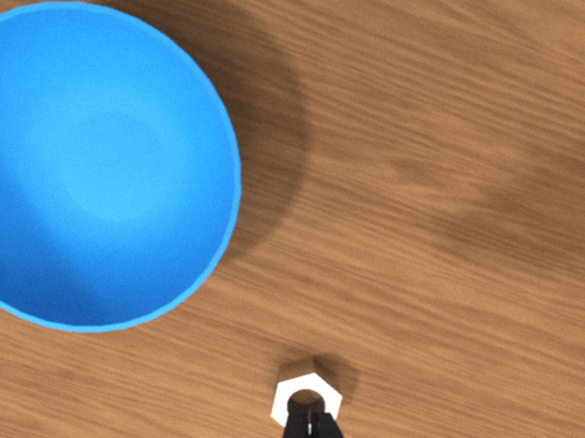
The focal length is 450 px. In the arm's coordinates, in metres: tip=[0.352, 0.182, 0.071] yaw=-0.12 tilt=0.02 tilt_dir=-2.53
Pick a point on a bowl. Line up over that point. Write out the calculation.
Bowl: pixel (75, 166)
Where the gripper would land: (300, 295)
Gap right in the image ≈ -0.134 m
Gap up in the image ≈ 0.082 m
Image right, in the arm's axes = (cos(yaw), sin(yaw)) = (cos(-0.12), sin(-0.12)) = (0.993, -0.120)
Image up, in the arm's axes = (-sin(yaw), cos(yaw)) = (0.120, 0.993)
Move = gap right · image right + gap up · image up = -0.134 · (0.993, -0.120) + 0.082 · (0.120, 0.993) = (-0.123, 0.098) m
Goal = tip + move = (0.352, 0.182) + (-0.123, 0.098) = (0.229, 0.280) m
Distance to move = √((-0.123)² + 0.098²) = 0.157 m
Lined up already (within 0.02 m)? 0.157 ≥ 0.02, so no
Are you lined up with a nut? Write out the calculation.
Nut: pixel (304, 377)
Where the gripper would land: (300, 295)
Gap right in the image ≈ 0.002 m
Gap up in the image ≈ -0.044 m
Image right, in the arm's axes = (cos(yaw), sin(yaw)) = (cos(-0.12), sin(-0.12)) = (0.993, -0.120)
Image up, in the arm's axes = (-sin(yaw), cos(yaw)) = (0.120, 0.993)
Move = gap right · image right + gap up · image up = 0.002 · (0.993, -0.120) + (-0.044) · (0.120, 0.993) = (-0.003, -0.044) m
Goal = tip + move = (0.352, 0.182) + (-0.003, -0.044) = (0.349, 0.138) m
Distance to move = √((-0.003)² + (-0.044)²) = 0.044 m
Lined up (within 0.02 m)? 0.044 ≥ 0.02, so no
